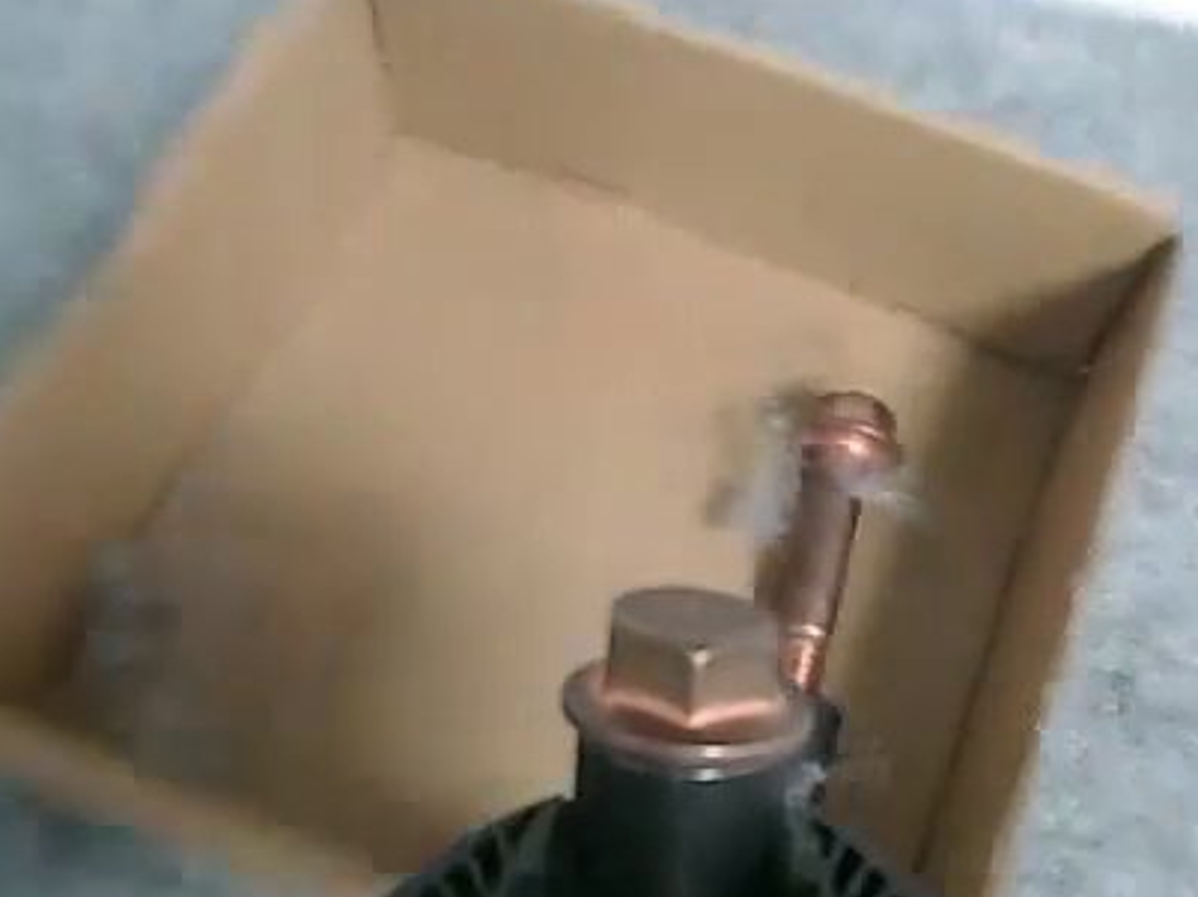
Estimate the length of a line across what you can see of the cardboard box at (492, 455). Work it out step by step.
Physical size ≈ 15.7 cm
Endpoints: (69, 310), (1058, 650)
Size in pixels = √((1058 - 69)² + (650 - 310)²) = 1046 px
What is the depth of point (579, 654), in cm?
23.7
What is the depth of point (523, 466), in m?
0.250
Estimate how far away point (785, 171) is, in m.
0.245
